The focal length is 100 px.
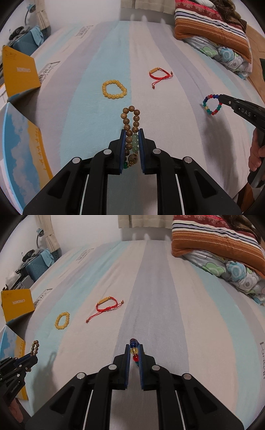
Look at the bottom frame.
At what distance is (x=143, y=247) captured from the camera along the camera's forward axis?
1.962 feet

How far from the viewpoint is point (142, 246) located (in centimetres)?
61.8

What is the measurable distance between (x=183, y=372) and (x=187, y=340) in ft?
0.235

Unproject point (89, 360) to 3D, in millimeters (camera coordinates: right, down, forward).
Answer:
(-96, 78, 187)

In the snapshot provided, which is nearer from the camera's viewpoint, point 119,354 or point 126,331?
point 119,354

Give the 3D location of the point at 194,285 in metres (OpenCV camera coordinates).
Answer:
(0.232, -0.147, 0.335)

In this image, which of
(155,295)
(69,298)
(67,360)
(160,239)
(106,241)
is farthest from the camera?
(106,241)

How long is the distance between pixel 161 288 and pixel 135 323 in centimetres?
16.7

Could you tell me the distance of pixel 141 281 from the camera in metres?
0.353

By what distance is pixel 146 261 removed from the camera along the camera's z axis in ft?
1.534

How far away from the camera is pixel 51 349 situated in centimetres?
19.9

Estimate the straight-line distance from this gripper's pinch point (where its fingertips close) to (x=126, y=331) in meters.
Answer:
0.099

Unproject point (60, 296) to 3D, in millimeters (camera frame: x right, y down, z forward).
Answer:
(-326, -115, 345)

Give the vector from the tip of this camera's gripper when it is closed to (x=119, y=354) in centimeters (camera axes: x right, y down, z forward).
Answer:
(-3.2, 2.6, 6.4)

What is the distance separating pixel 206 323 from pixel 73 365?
0.339 meters

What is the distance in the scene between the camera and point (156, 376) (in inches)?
2.68

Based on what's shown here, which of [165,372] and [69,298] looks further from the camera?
[69,298]

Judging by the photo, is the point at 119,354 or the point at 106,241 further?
the point at 106,241

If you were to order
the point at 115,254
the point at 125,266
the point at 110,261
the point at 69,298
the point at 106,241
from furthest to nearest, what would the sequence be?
the point at 106,241 → the point at 115,254 → the point at 110,261 → the point at 125,266 → the point at 69,298

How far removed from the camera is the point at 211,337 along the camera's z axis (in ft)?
0.651

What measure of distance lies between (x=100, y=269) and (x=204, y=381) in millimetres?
593

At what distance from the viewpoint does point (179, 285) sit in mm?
330

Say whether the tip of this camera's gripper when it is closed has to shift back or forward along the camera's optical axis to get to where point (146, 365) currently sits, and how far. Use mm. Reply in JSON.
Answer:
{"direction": "back", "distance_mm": 49}

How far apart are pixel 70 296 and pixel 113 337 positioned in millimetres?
277

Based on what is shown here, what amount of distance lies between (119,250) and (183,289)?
1.874 feet

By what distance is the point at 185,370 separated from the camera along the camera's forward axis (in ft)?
0.539

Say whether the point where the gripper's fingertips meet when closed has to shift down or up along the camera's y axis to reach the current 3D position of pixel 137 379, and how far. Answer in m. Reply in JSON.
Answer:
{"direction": "down", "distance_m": 0.066}
